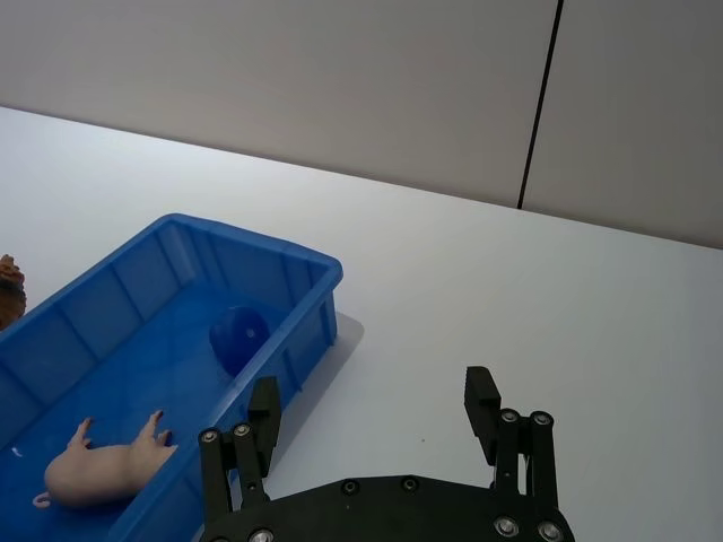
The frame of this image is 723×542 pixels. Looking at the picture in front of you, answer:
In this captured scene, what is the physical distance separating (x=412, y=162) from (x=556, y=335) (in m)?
0.256

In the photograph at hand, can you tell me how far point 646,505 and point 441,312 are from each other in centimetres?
18.5

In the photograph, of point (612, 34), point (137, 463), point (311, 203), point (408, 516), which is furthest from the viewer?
point (311, 203)

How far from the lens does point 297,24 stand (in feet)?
1.553

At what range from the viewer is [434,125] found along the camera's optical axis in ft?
1.543

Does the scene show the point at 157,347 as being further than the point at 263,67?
No

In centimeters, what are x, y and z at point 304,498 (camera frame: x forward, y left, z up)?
(10.8, 1.3, -5.6)

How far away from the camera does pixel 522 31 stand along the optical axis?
1.240 feet

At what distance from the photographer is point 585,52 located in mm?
365

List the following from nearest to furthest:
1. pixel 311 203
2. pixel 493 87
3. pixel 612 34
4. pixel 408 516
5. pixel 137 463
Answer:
pixel 408 516 < pixel 137 463 < pixel 612 34 < pixel 493 87 < pixel 311 203

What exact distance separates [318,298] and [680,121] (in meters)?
0.331

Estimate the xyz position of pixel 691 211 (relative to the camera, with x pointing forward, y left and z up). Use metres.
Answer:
(0.399, -0.301, 0.054)

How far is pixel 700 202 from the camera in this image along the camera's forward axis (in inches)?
15.40

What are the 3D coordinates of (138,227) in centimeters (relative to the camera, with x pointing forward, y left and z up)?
(49.5, 24.7, 4.9)

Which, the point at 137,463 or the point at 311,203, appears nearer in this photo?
the point at 137,463

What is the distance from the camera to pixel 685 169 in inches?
15.03

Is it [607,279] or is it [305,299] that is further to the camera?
[607,279]

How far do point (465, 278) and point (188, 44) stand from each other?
0.443m

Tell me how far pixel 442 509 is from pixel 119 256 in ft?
1.054

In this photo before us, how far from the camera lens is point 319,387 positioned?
12.90 inches

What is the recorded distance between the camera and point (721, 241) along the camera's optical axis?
0.404m

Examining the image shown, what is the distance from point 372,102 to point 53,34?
487 mm

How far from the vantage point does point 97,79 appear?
0.642 meters
